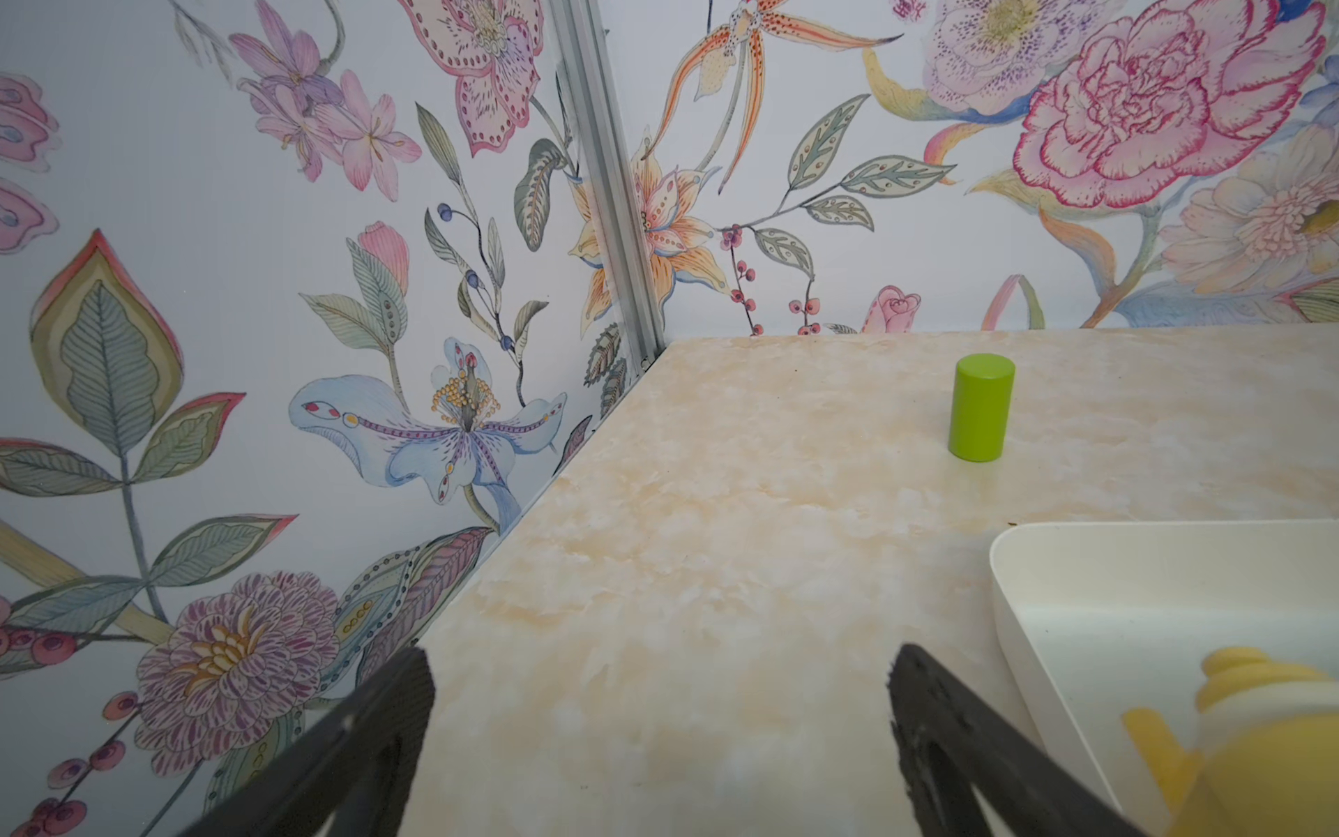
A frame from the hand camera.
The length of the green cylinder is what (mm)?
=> 62 mm
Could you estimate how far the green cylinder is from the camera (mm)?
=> 270 mm
